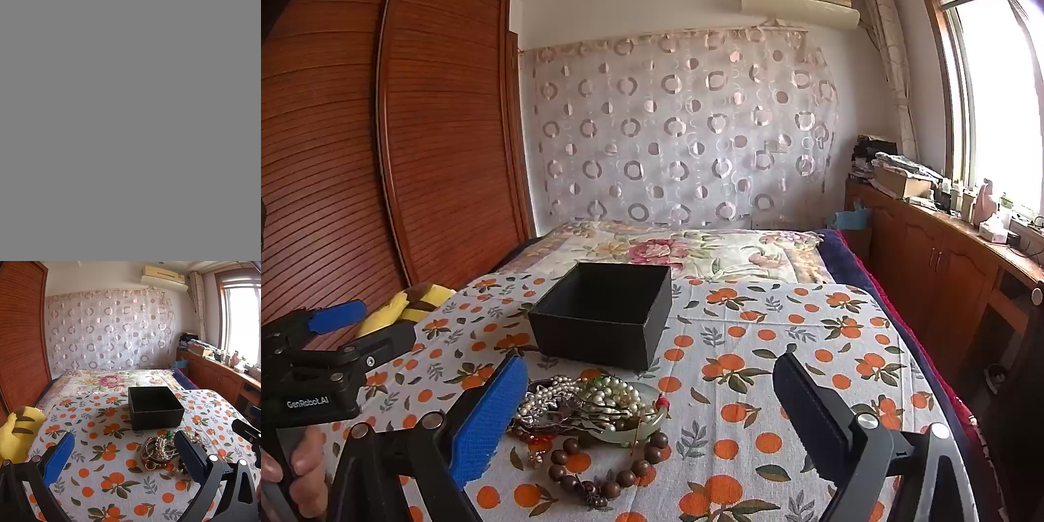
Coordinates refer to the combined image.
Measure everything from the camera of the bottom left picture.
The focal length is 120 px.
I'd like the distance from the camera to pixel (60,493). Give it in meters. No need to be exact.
0.13 m
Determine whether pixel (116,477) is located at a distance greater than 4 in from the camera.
Yep
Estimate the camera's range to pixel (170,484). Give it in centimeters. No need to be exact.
17 cm
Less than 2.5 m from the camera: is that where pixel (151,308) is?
Yep
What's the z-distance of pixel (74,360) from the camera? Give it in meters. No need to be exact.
2.00 m
